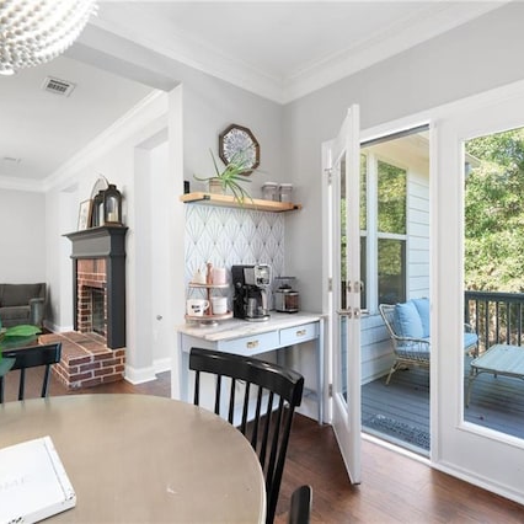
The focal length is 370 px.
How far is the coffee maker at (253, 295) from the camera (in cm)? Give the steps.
Edges: (250, 265), (250, 319)
Real span: about 37.2 cm
Span in the image = 319 - 265 = 54 px
Depth = focal length * real span / span in the image = 370 * 37.2 / 54 = 254.9 cm
